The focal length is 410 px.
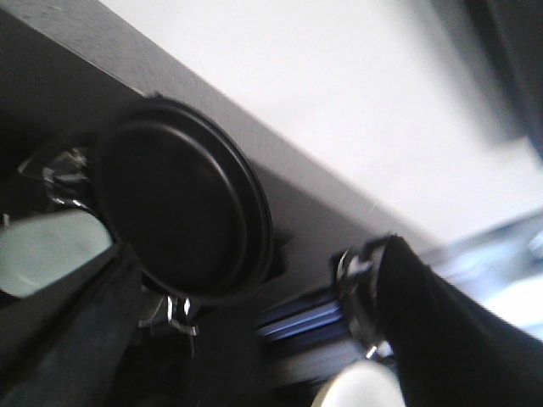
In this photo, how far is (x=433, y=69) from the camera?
599 millimetres

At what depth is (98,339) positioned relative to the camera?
0.084m

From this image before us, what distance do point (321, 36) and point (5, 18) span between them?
13.31 inches

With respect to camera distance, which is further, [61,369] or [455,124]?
[455,124]

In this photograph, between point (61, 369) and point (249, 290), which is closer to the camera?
point (61, 369)

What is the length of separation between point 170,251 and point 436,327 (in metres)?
0.250

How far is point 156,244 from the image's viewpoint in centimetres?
30.2

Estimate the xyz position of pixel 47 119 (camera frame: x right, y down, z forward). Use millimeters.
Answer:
(-181, -53, 337)

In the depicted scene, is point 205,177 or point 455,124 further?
point 455,124

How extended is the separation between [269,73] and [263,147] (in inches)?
4.12

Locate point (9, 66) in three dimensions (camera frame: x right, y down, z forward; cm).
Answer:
(-20.7, -9.3, 33.1)

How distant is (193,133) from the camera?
0.348 meters

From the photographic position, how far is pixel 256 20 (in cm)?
49.3

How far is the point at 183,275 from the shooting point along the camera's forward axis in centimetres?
30.4

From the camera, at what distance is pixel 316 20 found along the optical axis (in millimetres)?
504

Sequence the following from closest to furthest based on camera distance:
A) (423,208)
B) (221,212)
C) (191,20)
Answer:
(221,212) → (191,20) → (423,208)

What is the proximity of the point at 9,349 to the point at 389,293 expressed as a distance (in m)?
0.081

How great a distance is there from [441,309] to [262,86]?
0.532 meters

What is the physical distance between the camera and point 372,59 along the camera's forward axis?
0.569m

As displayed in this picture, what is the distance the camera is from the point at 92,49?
0.413m

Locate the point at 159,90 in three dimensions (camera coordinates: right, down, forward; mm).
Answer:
(-127, -106, 467)

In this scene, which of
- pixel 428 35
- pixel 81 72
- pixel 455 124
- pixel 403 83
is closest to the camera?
pixel 81 72

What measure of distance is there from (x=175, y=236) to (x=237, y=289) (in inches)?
2.51
